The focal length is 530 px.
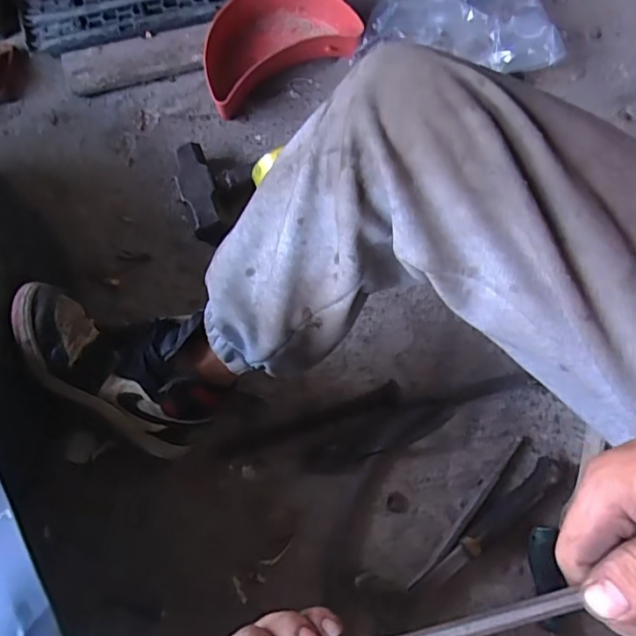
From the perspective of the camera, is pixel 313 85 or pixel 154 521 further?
pixel 313 85

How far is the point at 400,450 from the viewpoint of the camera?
2.220 feet

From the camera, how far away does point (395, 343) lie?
723 mm

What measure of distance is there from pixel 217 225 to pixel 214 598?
457 millimetres

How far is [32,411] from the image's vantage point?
0.658 m

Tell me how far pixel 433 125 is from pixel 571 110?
100 mm

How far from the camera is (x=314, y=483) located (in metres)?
0.670

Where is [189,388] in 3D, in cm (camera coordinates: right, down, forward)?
(-13.4, 7.2, 55.1)

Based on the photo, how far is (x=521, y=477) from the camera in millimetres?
675

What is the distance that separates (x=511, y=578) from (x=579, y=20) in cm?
86.5

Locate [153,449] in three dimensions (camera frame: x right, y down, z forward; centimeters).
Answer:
(-19.2, 15.2, 62.1)

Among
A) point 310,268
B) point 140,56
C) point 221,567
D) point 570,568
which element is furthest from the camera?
point 140,56

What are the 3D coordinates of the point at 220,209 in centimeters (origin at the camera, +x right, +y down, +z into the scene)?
(-13.5, -15.0, 71.2)

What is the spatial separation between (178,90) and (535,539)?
790 millimetres

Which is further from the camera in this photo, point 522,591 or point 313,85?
point 313,85

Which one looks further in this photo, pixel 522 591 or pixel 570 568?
pixel 522 591

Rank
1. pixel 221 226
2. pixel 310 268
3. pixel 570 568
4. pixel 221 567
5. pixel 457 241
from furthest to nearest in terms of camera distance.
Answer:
pixel 221 226 > pixel 221 567 > pixel 310 268 > pixel 457 241 > pixel 570 568

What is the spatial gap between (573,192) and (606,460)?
0.178 metres

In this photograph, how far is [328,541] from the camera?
2.147 feet

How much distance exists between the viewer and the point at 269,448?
0.673 meters

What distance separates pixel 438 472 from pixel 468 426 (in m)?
0.070

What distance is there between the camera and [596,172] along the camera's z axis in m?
0.353

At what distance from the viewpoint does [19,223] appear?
61.1 cm
